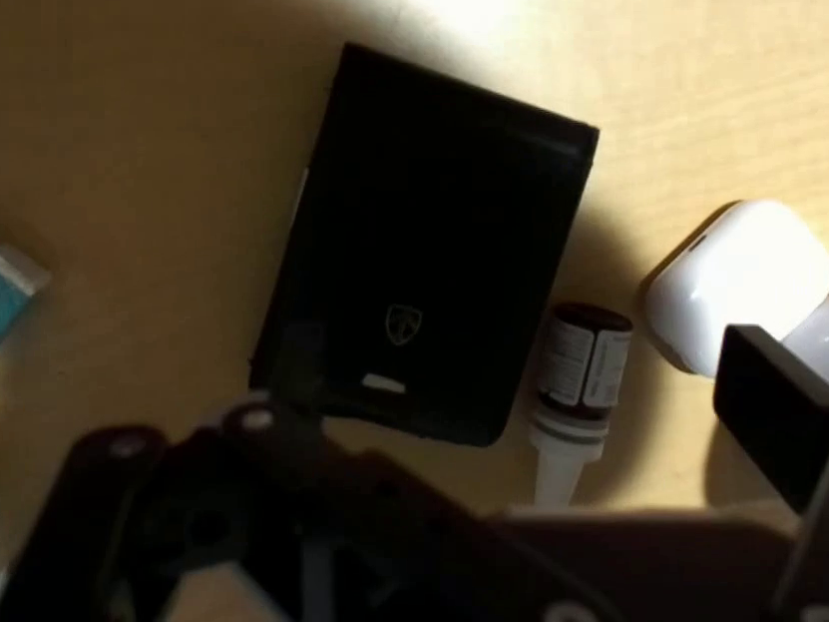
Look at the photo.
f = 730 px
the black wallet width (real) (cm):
8.3
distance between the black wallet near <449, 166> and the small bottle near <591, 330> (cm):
7.2
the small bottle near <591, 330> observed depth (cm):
23.8
